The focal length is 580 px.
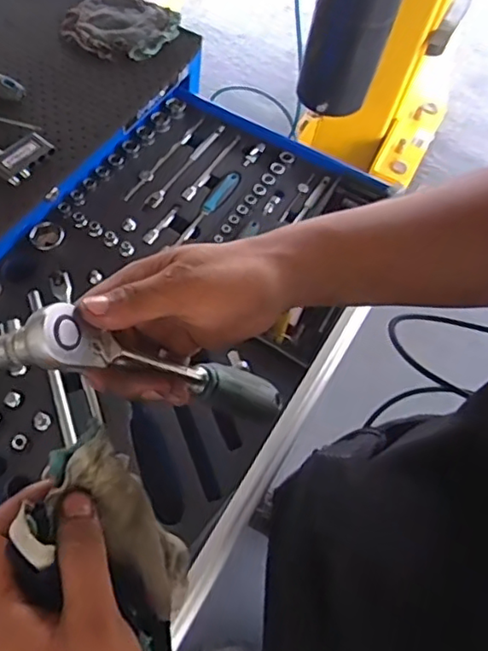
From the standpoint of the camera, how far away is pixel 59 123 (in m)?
0.68

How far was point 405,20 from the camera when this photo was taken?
1.40m

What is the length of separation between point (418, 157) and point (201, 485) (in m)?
1.39

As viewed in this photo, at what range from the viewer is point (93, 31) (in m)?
0.76

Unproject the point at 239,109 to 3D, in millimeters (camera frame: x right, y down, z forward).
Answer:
(-13, -725, 1859)

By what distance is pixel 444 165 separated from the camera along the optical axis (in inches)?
80.08

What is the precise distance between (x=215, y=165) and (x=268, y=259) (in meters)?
0.47

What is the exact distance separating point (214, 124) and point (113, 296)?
57.4cm

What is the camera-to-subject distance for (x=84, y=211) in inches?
28.20

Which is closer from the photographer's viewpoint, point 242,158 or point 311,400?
point 311,400

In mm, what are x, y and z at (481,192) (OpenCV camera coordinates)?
(155, -91, 399)

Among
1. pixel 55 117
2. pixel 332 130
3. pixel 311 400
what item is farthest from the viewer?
pixel 332 130

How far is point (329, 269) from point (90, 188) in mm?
463

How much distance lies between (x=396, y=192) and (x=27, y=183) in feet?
1.52

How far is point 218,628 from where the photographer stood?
1265mm

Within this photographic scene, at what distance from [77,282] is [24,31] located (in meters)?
0.41

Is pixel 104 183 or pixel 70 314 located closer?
pixel 70 314

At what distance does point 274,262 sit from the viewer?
0.35 metres

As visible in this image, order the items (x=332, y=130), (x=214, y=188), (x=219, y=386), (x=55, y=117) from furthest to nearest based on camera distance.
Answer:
(x=332, y=130) → (x=214, y=188) → (x=55, y=117) → (x=219, y=386)

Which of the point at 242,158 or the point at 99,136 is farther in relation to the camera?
the point at 242,158

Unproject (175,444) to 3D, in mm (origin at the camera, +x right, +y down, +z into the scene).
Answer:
(-72, 114, 607)

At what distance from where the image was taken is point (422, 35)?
56.83 inches

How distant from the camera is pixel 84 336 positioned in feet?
1.03
